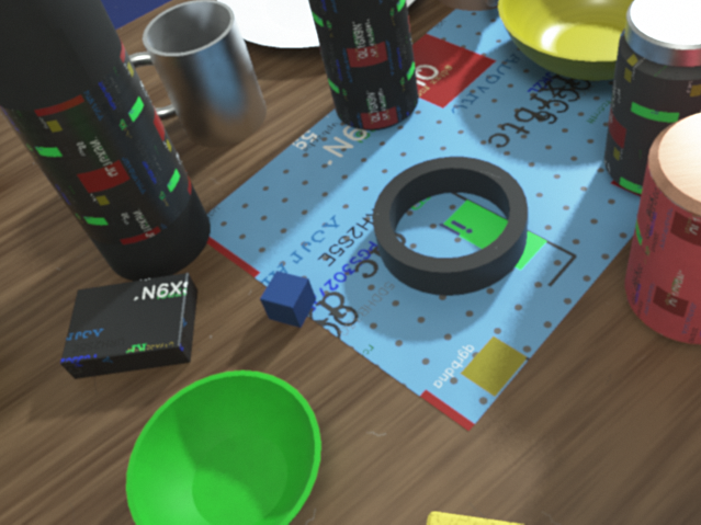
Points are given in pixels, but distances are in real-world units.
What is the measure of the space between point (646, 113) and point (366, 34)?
0.19 metres

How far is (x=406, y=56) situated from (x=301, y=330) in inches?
8.29

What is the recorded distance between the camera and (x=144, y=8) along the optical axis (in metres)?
2.41

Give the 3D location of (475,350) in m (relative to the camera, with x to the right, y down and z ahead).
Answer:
(0.073, 0.051, 0.421)

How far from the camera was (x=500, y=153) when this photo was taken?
515mm

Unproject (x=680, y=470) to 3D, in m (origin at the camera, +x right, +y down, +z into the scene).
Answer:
(0.165, 0.104, 0.358)

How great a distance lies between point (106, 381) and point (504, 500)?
24.8 cm

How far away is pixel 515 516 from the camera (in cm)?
35.9

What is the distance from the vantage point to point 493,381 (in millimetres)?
406

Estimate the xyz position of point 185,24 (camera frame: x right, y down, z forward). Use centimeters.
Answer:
(-12.5, -18.1, 56.1)

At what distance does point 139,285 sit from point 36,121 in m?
0.12

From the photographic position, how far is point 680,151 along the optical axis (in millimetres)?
342

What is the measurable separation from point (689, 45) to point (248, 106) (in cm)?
31.6

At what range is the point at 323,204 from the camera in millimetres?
515

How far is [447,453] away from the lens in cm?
38.6

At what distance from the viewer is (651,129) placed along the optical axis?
421 mm

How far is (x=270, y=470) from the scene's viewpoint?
0.39m

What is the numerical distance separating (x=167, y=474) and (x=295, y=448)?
70mm
